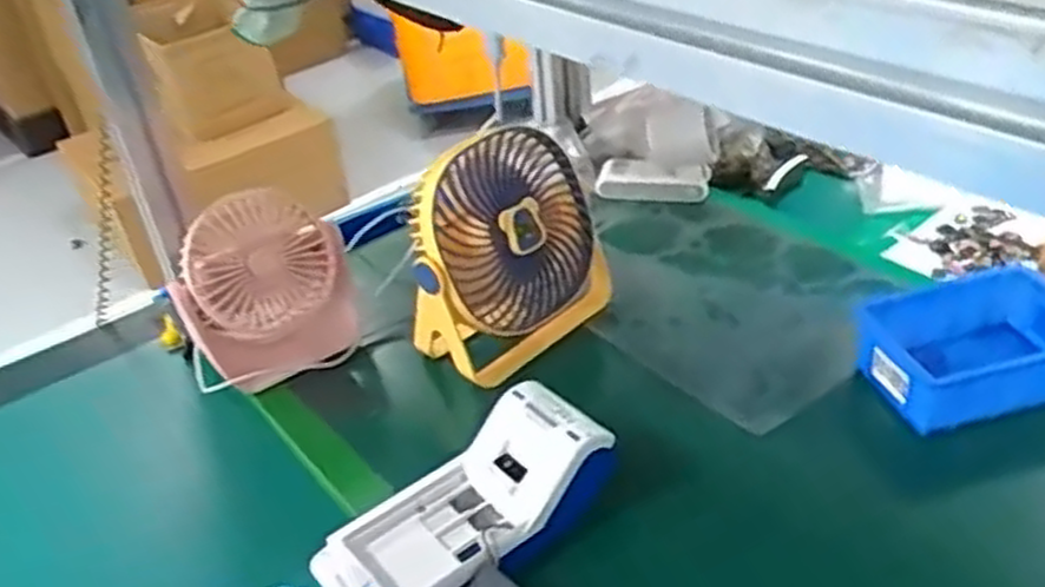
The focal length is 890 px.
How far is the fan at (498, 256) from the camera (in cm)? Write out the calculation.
Endpoints: (495, 127), (495, 387)
True size ≈ 20.0 cm
Apparent size = 387 − 127 = 260 px
Distance = focal length × true size ÷ apparent size = 890 × 20.0 ÷ 260 = 68.5 cm
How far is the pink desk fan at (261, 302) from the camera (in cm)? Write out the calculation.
Endpoints: (230, 194), (291, 376)
True size ≈ 14.8 cm
Apparent size = √((291 − 230)² + (376 − 194)²) = 192 px
Distance = focal length × true size ÷ apparent size = 890 × 14.8 ÷ 192 = 68.6 cm
